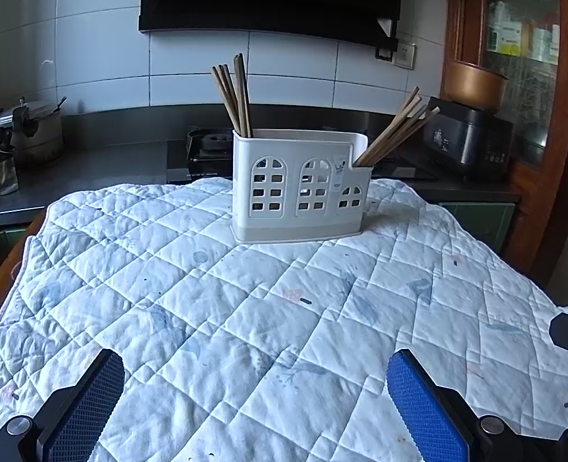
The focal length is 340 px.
The picture puts the quilted table cover at (252, 343) at a depth of 12 inches.
Going straight from the pot at (37, 136) to the white utensil holder at (299, 187) covers 32 inches.
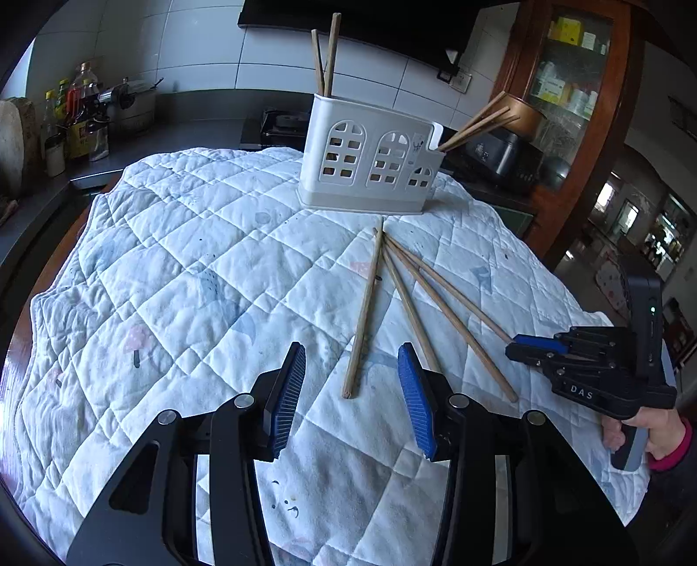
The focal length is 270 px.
The picture puts the spot at (398, 229) at a depth of 14 inches.
Going straight from the white utensil caddy at (370, 169) to the white quilted cloth at (183, 270) covers 10 inches.
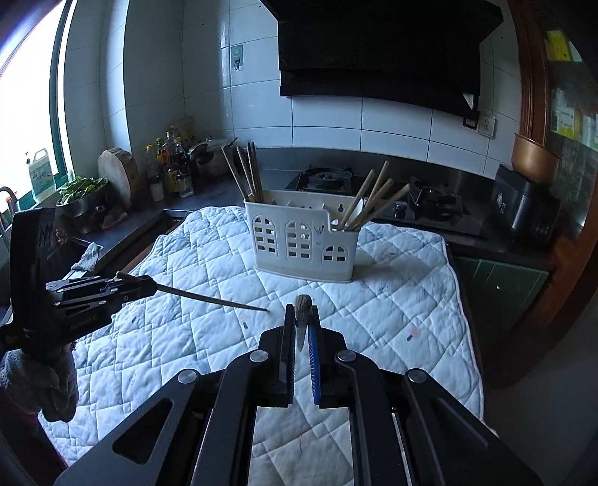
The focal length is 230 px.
The picture puts the chopping block at (118, 176) at a depth of 27 inches.
Going straight from the chopping block at (118, 176) to the white utensil holder at (305, 239) covers 34 inches.
